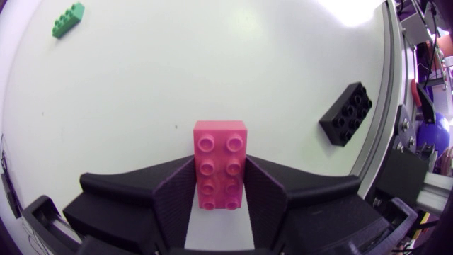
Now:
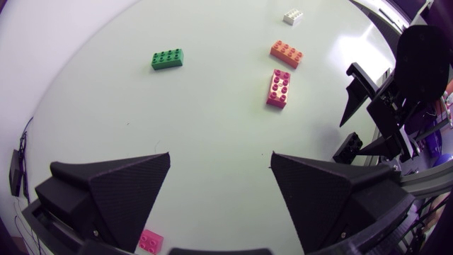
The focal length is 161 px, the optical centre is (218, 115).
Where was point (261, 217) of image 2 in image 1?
[195, 224]
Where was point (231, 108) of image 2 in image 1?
[126, 55]
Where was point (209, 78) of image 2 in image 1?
[104, 23]
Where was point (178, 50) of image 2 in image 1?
[74, 6]
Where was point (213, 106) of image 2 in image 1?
[104, 61]
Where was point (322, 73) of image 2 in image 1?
out of view
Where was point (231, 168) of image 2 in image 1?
[134, 155]
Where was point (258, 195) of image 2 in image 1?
hidden
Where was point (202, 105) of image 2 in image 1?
[93, 64]
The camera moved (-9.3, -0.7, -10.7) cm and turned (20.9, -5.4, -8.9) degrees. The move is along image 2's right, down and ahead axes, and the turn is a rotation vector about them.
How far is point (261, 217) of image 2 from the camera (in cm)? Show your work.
In image 1: (195, 224)
Lens distortion: too large to triangulate
Depth by eye ~ 19.3 cm
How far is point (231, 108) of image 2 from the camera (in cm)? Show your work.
In image 1: (126, 55)
Lens distortion: too large to triangulate
Depth by eye ~ 26.2 cm
